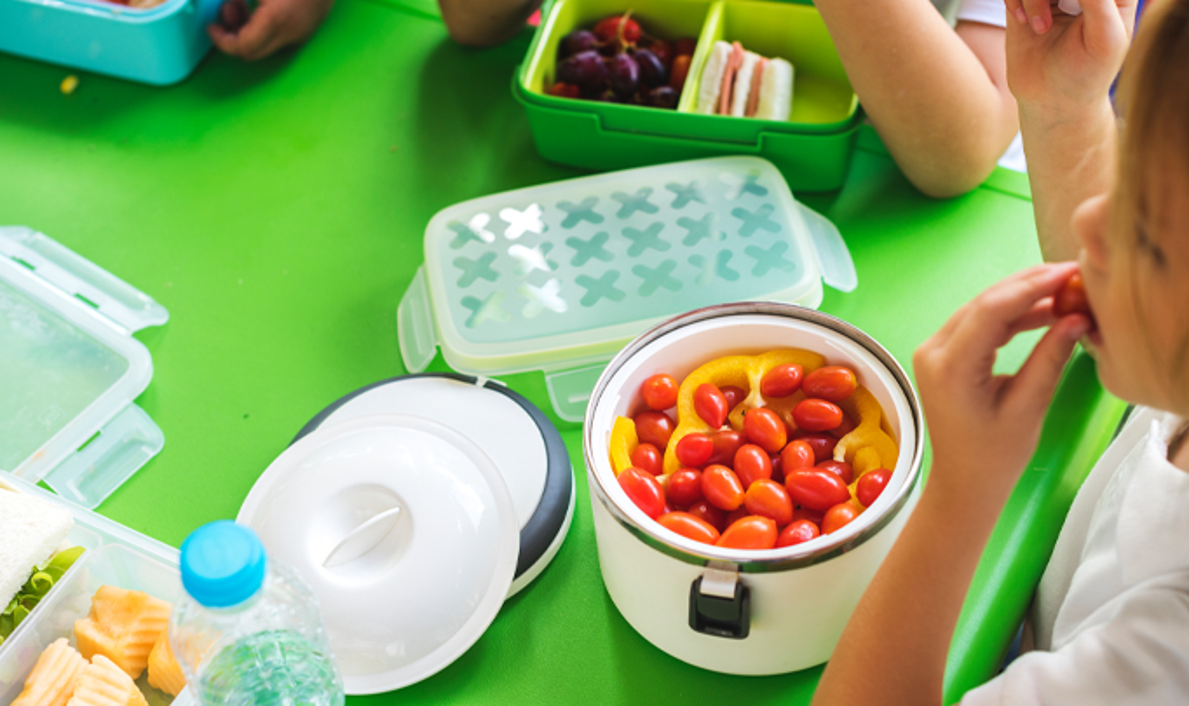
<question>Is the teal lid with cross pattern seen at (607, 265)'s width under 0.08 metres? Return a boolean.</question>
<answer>false</answer>
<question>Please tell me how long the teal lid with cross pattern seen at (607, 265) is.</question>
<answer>0.215 metres</answer>
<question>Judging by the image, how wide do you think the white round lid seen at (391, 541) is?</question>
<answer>0.107 metres</answer>
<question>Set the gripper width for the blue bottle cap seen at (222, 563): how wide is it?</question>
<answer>0.029 metres</answer>
